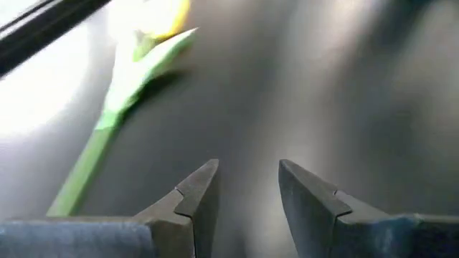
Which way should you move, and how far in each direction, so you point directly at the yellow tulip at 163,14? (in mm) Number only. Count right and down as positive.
(-76, -85)

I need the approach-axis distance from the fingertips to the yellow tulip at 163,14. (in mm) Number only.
148

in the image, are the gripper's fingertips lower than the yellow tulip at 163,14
yes

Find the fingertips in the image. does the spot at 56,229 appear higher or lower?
lower

